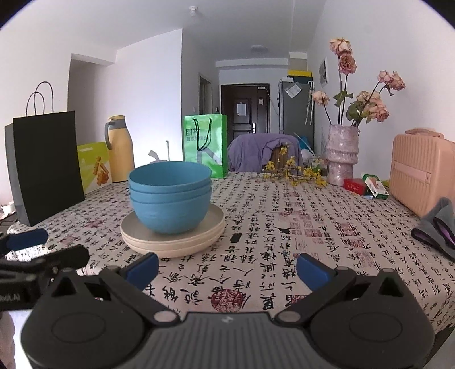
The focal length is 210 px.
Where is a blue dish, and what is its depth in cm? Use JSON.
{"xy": [138, 196], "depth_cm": 31.9}
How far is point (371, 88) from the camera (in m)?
0.988
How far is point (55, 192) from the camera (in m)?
0.529
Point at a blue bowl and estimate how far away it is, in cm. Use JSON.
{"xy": [177, 217], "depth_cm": 33.4}
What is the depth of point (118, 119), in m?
0.860
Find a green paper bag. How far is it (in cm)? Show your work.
Location: (204, 132)
Endpoints: (183, 146), (227, 145)
Size in pixels = √((227 − 183)² + (146 − 145)²) = 44 px
True size ≈ 19.5 cm
Depth = focal length × true size ÷ size in pixels = 210 × 19.5 ÷ 44 = 93.1 cm
